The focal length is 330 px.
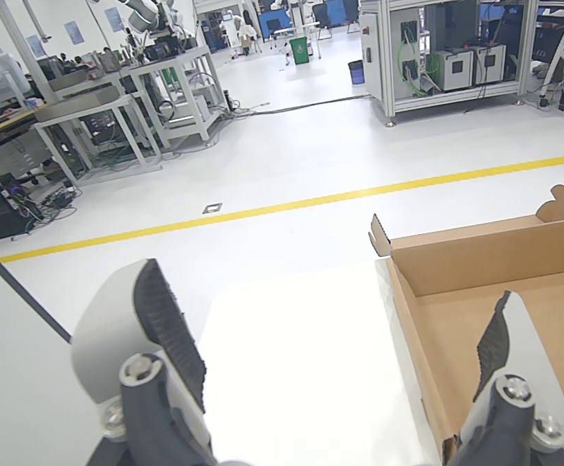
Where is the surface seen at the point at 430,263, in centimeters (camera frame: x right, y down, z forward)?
(17.5, 3.5, 37.4)

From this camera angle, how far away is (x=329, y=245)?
68.59 inches

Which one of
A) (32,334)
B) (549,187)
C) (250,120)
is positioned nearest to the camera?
(32,334)

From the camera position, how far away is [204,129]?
3.66 metres

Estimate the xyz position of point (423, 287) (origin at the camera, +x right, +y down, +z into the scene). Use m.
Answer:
(0.172, 0.064, 0.381)

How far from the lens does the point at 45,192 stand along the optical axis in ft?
11.81

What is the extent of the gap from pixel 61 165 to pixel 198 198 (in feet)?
6.01

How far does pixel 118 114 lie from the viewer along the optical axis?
3440mm

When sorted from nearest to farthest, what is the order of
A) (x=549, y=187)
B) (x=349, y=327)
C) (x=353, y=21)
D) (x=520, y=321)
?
(x=520, y=321) < (x=349, y=327) < (x=549, y=187) < (x=353, y=21)

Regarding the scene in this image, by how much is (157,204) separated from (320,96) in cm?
255.4

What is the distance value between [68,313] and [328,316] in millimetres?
1876

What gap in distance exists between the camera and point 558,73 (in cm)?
251.9

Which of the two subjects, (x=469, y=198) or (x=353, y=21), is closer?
(x=469, y=198)

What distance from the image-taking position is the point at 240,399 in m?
0.34

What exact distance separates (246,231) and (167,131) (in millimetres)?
2220

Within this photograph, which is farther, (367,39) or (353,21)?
(353,21)

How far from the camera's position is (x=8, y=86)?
355.6 centimetres

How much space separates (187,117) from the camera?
3834 millimetres

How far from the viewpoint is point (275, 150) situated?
10.091ft

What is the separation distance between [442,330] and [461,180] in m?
1.89

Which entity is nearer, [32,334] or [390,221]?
[32,334]

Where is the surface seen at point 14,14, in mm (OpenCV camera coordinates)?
(-2774, -2261, 3825)

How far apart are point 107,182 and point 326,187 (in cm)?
231.2
